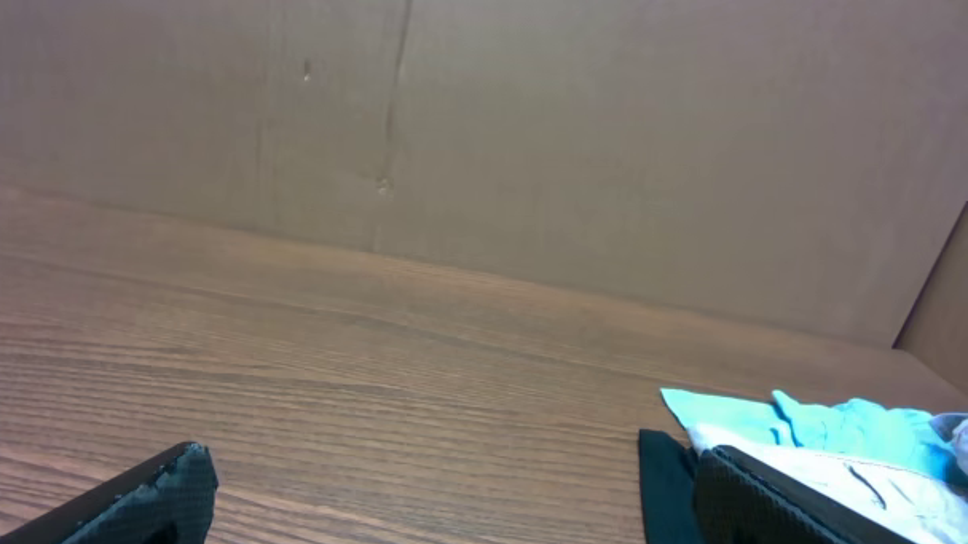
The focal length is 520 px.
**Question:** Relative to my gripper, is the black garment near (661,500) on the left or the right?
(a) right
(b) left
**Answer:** (a)

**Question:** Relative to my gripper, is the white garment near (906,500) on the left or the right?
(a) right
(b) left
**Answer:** (a)

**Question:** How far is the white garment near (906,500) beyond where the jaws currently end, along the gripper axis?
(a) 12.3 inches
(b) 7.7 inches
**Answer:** (b)

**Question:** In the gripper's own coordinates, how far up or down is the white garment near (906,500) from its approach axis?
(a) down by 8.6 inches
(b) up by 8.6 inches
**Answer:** (a)

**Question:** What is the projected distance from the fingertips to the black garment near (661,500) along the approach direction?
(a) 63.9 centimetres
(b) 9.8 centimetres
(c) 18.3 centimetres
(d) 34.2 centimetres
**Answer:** (c)

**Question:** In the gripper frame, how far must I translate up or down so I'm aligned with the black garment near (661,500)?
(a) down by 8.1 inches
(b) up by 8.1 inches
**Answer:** (a)

